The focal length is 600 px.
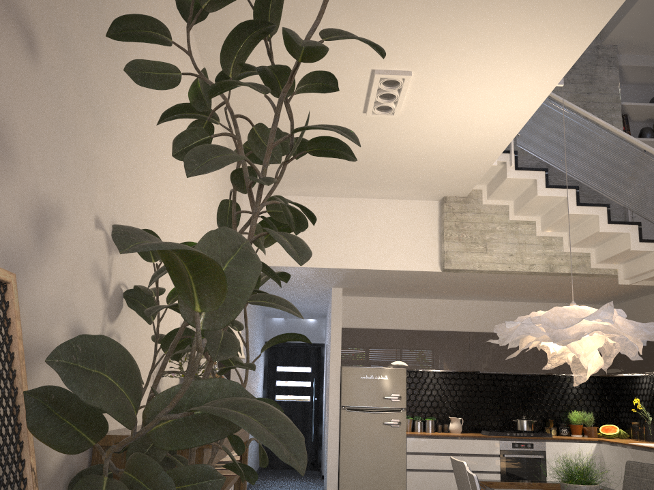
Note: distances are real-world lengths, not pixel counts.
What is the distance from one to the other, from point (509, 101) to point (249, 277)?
13.2 ft

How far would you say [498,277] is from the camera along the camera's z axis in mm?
6959

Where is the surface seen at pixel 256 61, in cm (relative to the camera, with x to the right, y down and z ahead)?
(-48, -124, 418)

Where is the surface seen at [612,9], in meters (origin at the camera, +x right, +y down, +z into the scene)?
(1.63, -1.34, 3.56)

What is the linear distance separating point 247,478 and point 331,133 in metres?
3.70

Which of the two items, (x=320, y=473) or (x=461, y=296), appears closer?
(x=461, y=296)

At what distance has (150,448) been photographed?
4.33ft

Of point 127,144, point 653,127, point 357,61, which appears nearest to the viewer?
point 127,144

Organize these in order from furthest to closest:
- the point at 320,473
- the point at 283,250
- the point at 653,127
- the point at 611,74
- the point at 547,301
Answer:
1. the point at 320,473
2. the point at 547,301
3. the point at 653,127
4. the point at 611,74
5. the point at 283,250

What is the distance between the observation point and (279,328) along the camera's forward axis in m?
11.1

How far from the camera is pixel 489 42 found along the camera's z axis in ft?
12.8

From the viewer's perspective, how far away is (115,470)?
122 centimetres

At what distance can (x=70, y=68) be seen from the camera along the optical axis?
1958 millimetres

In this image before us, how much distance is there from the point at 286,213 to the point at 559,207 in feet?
17.1

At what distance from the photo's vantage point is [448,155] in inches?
223

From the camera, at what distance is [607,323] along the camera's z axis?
4.03m

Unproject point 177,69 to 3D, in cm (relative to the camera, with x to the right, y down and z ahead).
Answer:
(-41, -47, 167)

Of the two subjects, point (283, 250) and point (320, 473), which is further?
point (320, 473)

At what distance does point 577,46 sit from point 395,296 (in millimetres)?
4986

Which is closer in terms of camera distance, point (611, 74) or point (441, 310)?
point (611, 74)

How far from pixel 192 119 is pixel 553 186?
3.64m

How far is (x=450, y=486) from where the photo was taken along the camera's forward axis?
7361mm

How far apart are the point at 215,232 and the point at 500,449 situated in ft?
24.0
